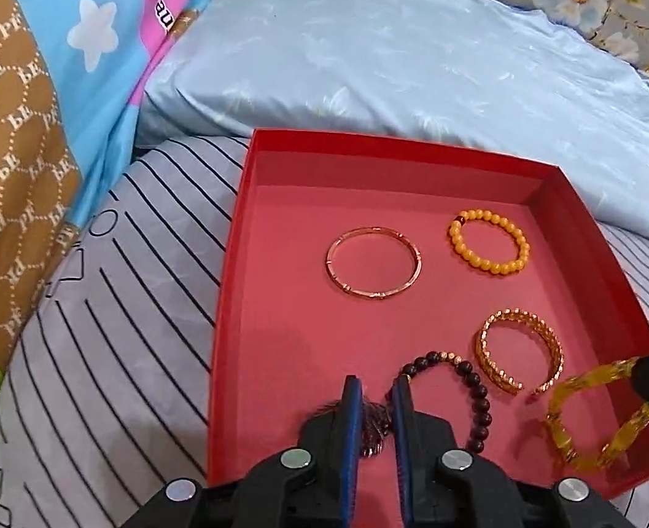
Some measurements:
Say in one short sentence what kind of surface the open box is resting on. The box is resting on striped fabric that looks like bedding.
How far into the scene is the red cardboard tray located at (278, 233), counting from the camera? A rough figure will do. Measured from the camera, the red cardboard tray located at (278, 233) is 245 millimetres away.
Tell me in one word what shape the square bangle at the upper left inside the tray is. Round
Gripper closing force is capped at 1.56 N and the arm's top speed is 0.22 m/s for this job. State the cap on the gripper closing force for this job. 1.56 N
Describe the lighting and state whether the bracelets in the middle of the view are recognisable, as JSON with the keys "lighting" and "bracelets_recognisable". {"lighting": "soft indoor light", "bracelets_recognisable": true}
